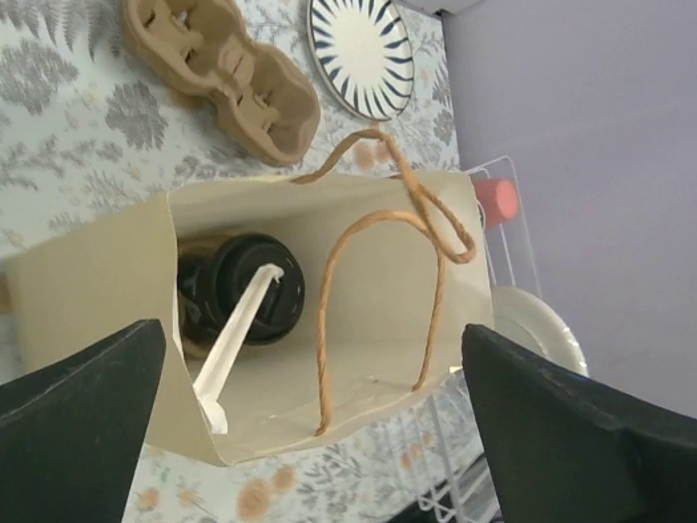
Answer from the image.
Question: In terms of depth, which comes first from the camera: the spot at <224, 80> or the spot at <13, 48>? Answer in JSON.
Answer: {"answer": "spot at <13, 48>"}

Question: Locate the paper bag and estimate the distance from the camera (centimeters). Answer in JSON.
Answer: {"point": [87, 280], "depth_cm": 25}

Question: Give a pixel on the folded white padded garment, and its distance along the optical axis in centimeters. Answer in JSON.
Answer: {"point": null, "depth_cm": null}

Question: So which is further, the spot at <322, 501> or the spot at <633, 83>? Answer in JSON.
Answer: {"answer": "spot at <633, 83>"}

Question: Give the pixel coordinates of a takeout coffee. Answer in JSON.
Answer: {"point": [220, 280]}

